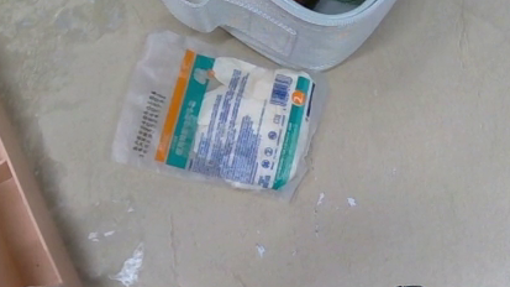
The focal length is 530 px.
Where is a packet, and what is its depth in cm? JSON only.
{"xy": [220, 116], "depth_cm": 36.1}
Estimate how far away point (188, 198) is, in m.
0.359
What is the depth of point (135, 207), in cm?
35.5
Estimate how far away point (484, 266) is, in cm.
37.3
